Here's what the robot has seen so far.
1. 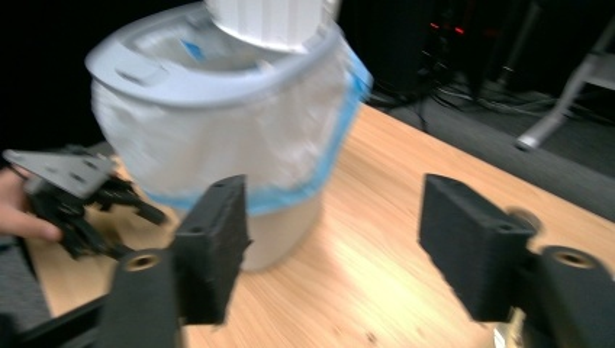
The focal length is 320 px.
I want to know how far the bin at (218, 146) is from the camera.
Approx. 23.0 centimetres
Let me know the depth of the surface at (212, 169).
Approx. 24.7 centimetres
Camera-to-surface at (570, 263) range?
Approx. 6.1 centimetres
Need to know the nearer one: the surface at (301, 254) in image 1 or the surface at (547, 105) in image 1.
The surface at (301, 254) in image 1
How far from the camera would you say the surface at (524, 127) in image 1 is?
Approx. 174.5 centimetres
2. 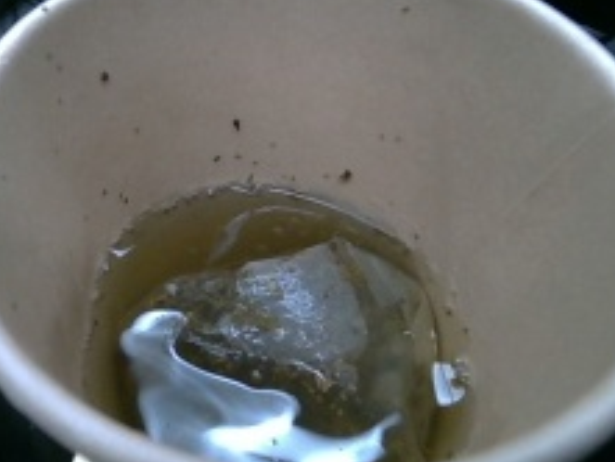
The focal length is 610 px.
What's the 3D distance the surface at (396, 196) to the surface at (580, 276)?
Approx. 4.8 centimetres
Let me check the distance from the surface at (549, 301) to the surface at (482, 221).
Approx. 1.9 centimetres
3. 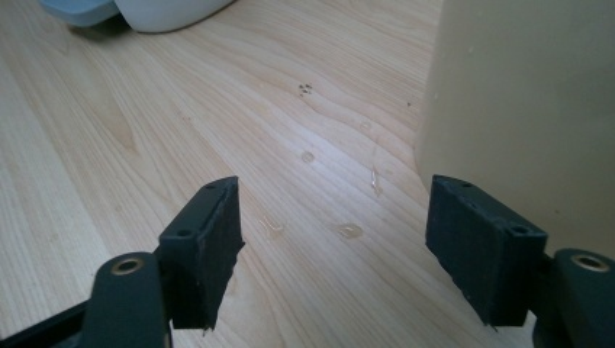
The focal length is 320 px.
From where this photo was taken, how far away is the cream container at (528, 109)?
Approx. 9.9 centimetres
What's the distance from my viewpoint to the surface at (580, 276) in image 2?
Approx. 8.2 centimetres
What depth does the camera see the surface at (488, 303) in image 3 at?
Approx. 6.9 centimetres
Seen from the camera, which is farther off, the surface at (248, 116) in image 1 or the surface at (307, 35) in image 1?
The surface at (307, 35) in image 1
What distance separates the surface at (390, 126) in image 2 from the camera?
Approx. 11.5 centimetres
